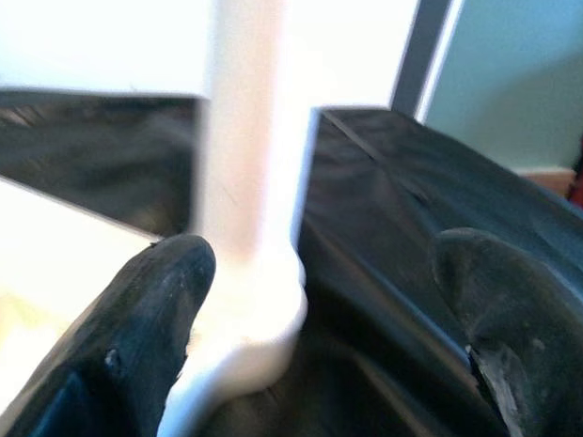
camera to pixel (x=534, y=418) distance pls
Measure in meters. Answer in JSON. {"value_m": 0.065}
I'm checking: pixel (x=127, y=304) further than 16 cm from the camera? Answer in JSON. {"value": false}
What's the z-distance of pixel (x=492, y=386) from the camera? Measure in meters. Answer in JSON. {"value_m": 0.078}
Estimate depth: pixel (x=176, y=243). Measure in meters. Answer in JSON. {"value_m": 0.086}
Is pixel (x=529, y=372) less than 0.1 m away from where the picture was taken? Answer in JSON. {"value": true}
